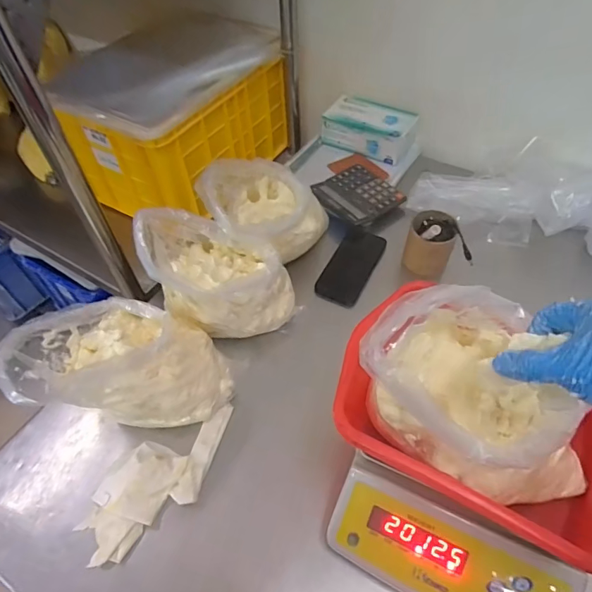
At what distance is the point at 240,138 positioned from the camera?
39.54 inches

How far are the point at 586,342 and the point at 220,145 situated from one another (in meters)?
0.845

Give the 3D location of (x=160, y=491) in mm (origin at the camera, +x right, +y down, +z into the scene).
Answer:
(-176, 253, 553)

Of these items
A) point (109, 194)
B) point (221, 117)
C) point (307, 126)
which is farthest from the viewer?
point (307, 126)

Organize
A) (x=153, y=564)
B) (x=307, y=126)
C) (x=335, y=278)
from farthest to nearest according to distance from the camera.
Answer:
(x=307, y=126) → (x=335, y=278) → (x=153, y=564)

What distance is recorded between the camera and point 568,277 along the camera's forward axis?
782mm

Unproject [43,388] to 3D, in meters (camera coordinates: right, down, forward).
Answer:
(-0.267, 0.098, 0.452)

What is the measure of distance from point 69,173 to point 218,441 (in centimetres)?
45.3

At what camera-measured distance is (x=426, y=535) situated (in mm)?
467

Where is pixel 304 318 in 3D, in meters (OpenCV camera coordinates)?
(0.014, 0.039, 0.748)

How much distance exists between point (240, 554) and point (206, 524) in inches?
2.22

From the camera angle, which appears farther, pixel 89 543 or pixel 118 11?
pixel 118 11

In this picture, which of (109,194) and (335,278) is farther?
(109,194)

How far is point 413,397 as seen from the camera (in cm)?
33.9

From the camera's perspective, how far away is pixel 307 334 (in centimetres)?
73.5

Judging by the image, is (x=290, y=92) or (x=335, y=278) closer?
(x=335, y=278)

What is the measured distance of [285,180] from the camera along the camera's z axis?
0.776 metres

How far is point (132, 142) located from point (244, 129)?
0.886 feet

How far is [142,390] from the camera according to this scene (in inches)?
20.66

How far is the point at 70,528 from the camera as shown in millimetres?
553

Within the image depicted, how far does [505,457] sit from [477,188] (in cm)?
63.1

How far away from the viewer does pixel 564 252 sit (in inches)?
30.60

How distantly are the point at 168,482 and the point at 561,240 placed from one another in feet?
2.507
